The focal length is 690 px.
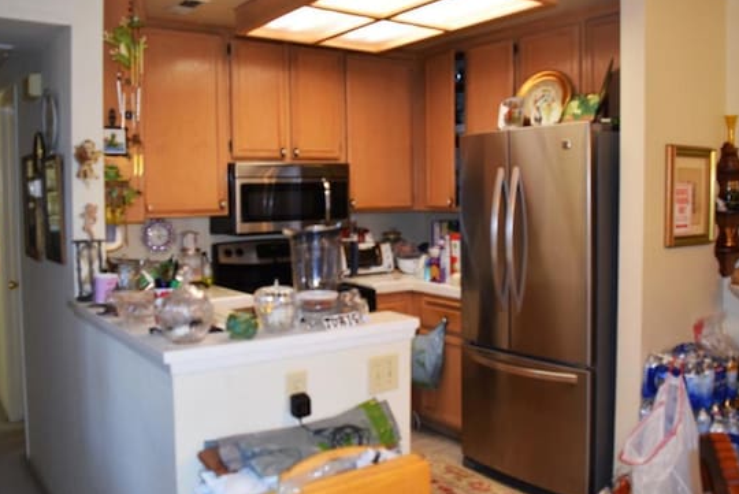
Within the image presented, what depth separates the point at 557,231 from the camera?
3.04m

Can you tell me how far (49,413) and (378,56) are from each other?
108 inches

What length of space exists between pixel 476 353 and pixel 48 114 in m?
2.25

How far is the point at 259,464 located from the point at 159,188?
2.28 meters

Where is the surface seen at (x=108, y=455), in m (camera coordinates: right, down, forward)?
(-0.89, 0.71, 2.37)

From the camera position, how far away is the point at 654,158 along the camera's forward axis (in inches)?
117

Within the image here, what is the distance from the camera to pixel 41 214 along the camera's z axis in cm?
309

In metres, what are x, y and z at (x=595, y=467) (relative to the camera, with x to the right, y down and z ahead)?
(1.00, 0.97, 3.04)

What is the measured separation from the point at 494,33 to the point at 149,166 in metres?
2.09

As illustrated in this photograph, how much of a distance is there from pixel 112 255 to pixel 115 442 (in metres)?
1.65

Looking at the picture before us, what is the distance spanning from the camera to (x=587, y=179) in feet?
9.63

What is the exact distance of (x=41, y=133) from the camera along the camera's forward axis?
119 inches

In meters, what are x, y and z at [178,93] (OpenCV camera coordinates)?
(-1.01, -0.81, 3.63)

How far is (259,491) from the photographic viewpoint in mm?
1616

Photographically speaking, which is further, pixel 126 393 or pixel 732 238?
pixel 732 238

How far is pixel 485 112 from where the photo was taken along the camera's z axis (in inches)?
160

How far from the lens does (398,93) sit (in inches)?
176

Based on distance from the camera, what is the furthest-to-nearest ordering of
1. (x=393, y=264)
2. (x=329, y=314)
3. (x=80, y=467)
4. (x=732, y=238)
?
(x=393, y=264) → (x=732, y=238) → (x=80, y=467) → (x=329, y=314)

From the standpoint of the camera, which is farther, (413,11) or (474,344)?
(474,344)

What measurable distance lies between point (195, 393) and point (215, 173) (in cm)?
216

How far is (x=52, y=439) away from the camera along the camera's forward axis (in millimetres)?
3219

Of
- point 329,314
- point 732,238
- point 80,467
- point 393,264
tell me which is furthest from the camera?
point 393,264
